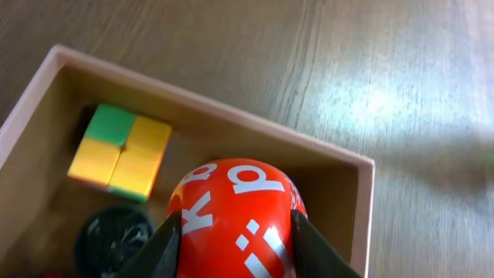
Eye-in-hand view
Operator: After rotating the image 180 degrees, does the red ball appear to the left of the multicoloured puzzle cube at (116, 162)?
Robot: yes
Operator: Would the multicoloured puzzle cube at (116, 162) need a longer hook than the red ball to pull it in to the camera?
Robot: yes
Operator: Suppose the image is rotated so its left edge becomes the top edge. Would the red ball be below or above the multicoloured puzzle cube at (116, 162)?
Robot: below
